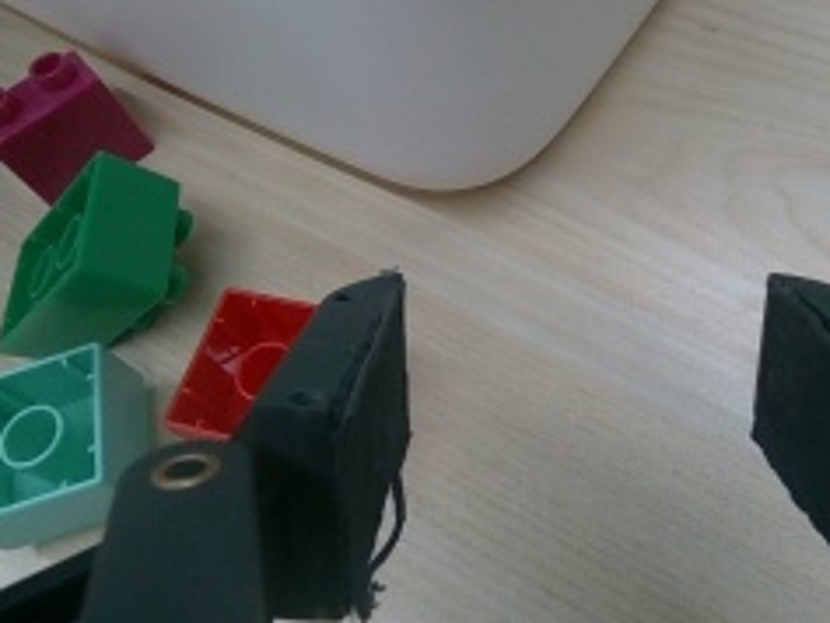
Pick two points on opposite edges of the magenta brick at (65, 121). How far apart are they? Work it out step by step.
Real span: about 3.0 cm
Opposite edges: (8, 165), (106, 92)
Span in pixels = sqrt((106 - 8)^2 + (165 - 92)^2) = 122 px
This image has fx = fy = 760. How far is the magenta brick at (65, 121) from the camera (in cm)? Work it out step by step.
Distance = focal length * real span / span in pixels = 760 * 3.0 / 122 = 18.7 cm
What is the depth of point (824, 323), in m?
0.088
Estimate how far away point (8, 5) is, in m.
0.258
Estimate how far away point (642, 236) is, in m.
0.186
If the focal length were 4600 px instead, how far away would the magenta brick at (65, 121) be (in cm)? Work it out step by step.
Distance = focal length * real span / span in pixels = 4600 * 3.0 / 122 = 113.1 cm
